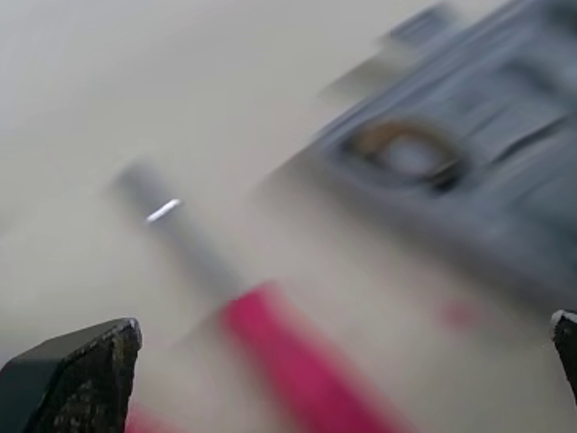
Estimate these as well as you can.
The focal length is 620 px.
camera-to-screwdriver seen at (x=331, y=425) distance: 152 millimeters
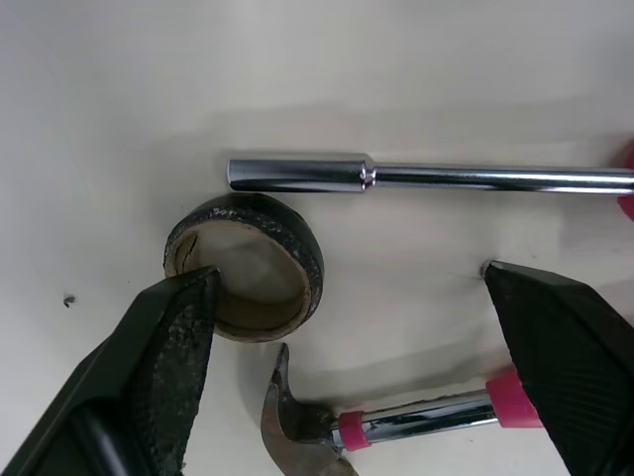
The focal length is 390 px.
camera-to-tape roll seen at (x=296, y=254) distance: 85 millimeters
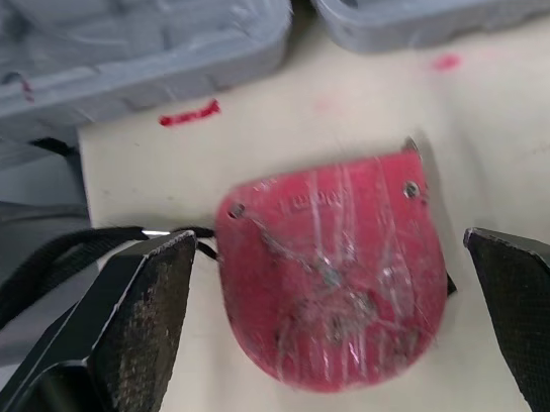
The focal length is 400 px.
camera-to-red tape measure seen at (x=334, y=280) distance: 97 millimeters
